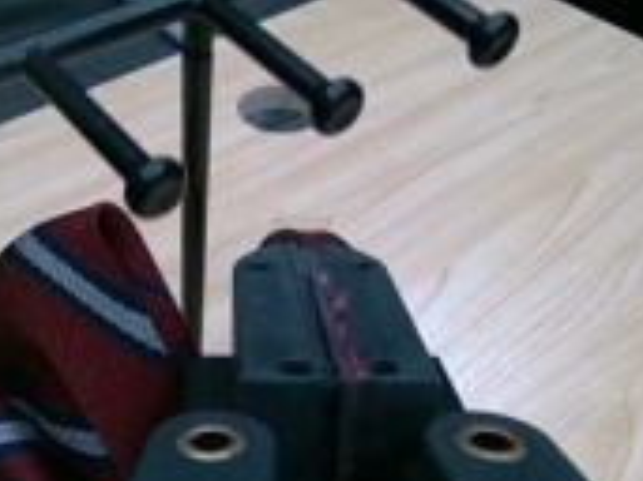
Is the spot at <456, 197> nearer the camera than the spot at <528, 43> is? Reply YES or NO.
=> YES
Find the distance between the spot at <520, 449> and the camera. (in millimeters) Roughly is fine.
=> 73
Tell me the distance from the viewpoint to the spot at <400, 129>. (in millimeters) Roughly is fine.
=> 481
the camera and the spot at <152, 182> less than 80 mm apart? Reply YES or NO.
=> NO
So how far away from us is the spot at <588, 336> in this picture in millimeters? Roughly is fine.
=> 379
